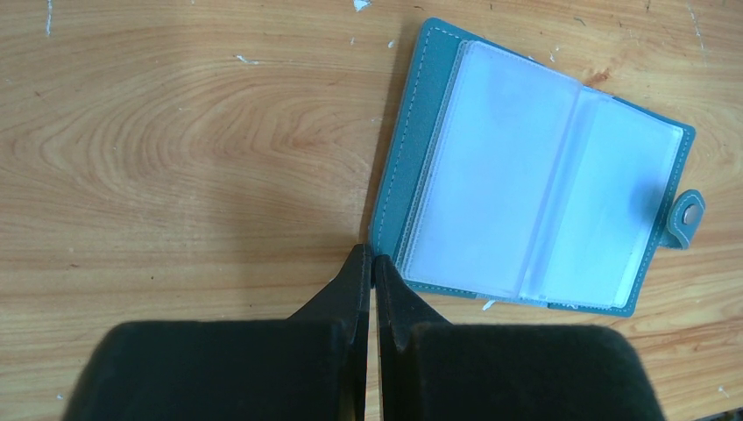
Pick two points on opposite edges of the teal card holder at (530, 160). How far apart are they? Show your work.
Actual span: about 10.1 cm
Edges: (487, 298), (579, 82)
Span in the image = sqrt((579 - 487)^2 + (298 - 82)^2) = 235 px
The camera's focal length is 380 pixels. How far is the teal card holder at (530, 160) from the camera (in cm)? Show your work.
Depth = focal length * actual span / span in the image = 380 * 10.1 / 235 = 16.3 cm
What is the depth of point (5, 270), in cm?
11.7
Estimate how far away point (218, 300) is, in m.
0.14
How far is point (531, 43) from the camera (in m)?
0.16
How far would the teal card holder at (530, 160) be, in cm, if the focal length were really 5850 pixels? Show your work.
Depth = focal length * actual span / span in the image = 5850 * 10.1 / 235 = 251.4 cm
